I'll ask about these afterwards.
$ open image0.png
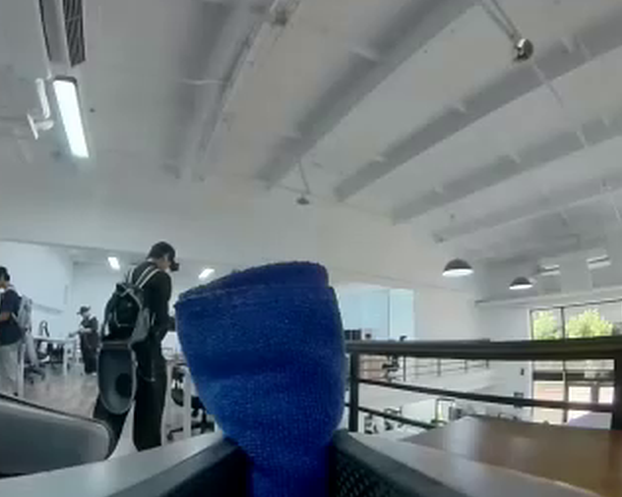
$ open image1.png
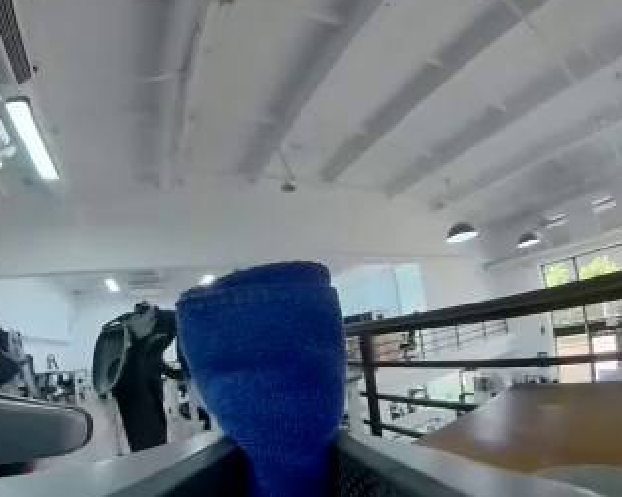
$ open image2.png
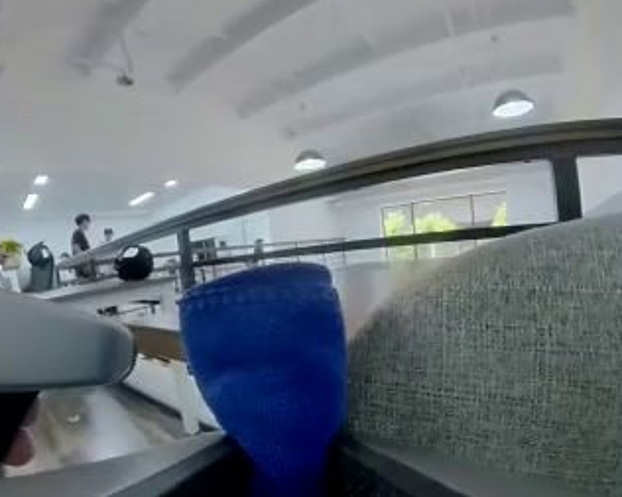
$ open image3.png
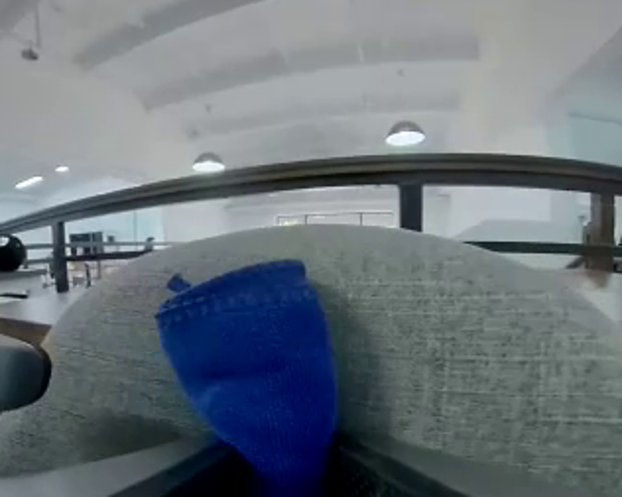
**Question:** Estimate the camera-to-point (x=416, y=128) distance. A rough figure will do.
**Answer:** 3.8 meters

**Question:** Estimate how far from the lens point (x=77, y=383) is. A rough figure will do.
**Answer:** 0.1 meters

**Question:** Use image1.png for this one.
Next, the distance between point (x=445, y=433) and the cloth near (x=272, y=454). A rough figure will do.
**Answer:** 0.7 meters

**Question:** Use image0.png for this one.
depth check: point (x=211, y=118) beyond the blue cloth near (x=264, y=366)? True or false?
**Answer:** true

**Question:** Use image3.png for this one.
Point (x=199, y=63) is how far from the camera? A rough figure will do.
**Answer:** 4.0 meters

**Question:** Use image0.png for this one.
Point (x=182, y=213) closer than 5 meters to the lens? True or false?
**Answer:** true

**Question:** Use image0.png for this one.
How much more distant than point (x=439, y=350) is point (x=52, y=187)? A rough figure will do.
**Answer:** 2.1 meters

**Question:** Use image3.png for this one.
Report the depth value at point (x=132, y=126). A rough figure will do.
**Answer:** 4.6 meters

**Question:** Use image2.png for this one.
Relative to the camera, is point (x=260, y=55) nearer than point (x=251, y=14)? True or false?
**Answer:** false

